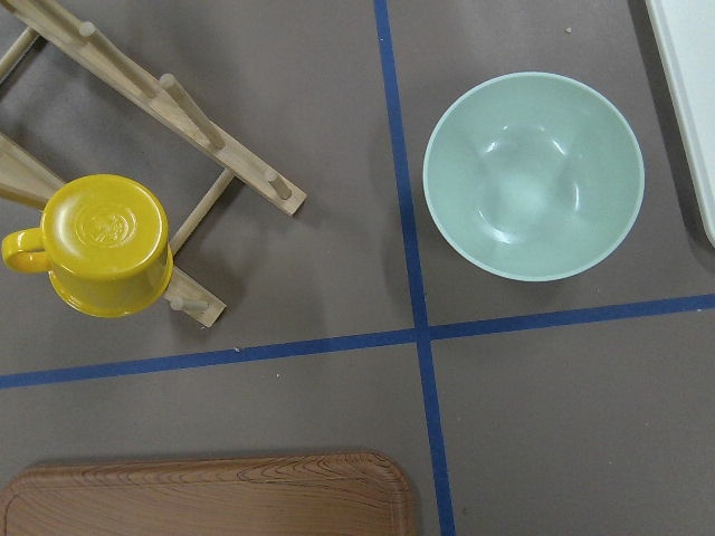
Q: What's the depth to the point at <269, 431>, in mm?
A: 375 mm
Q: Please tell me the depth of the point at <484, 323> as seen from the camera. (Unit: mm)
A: 370 mm
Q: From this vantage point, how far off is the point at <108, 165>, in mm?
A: 411 mm
